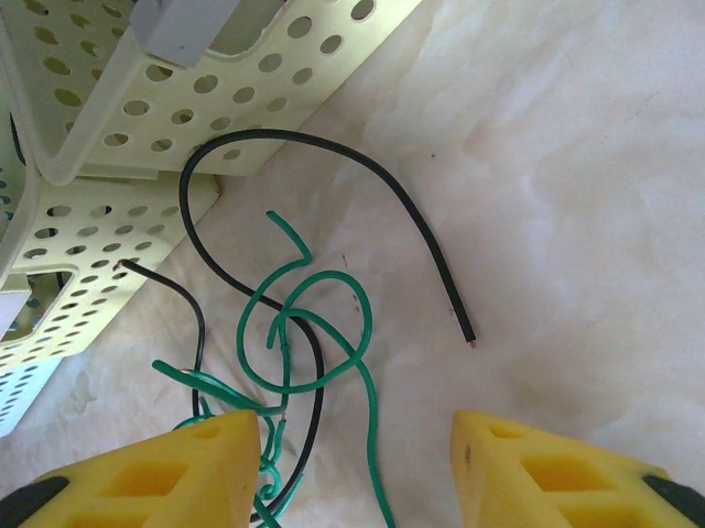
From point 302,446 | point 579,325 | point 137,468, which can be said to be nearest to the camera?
point 137,468

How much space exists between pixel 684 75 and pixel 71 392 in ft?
1.333

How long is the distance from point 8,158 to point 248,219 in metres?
0.271

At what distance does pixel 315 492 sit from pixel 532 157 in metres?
0.161

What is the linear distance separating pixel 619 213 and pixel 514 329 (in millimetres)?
44

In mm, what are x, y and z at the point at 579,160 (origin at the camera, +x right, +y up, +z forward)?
(64, 31, 122)

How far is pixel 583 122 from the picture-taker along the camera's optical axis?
0.120 m

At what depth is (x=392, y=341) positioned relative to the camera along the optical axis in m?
0.162

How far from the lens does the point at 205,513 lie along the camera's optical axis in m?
0.062

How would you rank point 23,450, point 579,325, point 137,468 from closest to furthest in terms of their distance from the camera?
point 137,468 → point 579,325 → point 23,450

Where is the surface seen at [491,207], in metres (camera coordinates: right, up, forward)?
(0.044, 0.019, 0.137)

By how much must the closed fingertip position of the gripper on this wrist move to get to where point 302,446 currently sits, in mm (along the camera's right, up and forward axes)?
(-23, -44, 99)

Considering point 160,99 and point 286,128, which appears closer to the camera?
point 160,99

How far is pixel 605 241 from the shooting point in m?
0.119

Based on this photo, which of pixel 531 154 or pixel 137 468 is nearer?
pixel 137 468

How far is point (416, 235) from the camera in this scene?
15.3 cm

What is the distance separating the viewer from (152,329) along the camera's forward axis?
0.852 ft

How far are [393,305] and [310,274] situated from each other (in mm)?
42

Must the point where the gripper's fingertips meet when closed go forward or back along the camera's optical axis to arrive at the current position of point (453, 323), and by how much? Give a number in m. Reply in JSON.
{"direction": "forward", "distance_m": 0.054}

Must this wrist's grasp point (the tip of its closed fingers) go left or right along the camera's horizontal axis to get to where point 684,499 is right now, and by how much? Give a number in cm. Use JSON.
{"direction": "right", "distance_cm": 4.5}

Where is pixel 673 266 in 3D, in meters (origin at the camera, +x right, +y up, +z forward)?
(0.083, 0.001, 0.110)

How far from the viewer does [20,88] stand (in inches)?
5.54

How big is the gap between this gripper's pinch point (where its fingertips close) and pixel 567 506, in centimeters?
4.5

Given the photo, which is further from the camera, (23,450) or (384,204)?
(23,450)

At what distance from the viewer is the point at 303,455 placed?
18.7cm

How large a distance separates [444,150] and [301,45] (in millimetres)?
57

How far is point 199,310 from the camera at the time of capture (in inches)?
8.96
